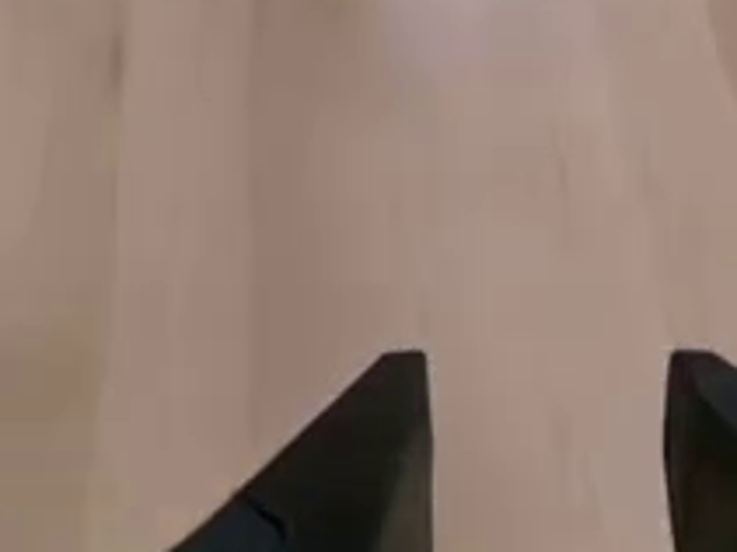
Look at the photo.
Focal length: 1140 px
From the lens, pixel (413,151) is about 41.7 centimeters away.
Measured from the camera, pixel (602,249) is 39.5 centimeters away.
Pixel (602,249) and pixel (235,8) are 17.9 centimeters apart.
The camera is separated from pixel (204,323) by 37.5 centimeters.
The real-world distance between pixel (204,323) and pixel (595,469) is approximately 13.4 centimeters.
